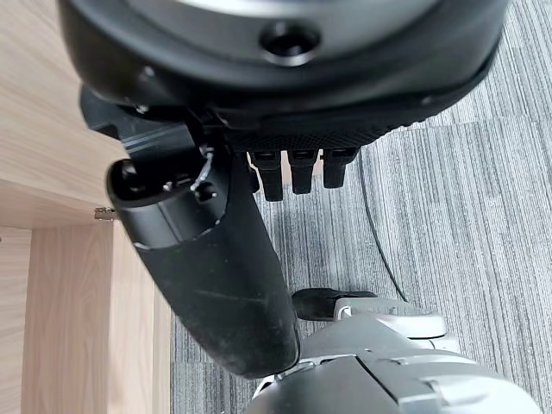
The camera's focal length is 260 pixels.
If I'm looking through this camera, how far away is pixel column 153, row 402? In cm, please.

approx. 41.8 cm

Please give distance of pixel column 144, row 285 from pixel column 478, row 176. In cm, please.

approx. 67.4 cm

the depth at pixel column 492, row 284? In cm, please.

approx. 48.9 cm

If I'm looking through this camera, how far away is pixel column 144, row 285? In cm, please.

approx. 45.1 cm

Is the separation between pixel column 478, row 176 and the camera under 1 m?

yes

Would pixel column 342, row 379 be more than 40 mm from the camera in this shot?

yes

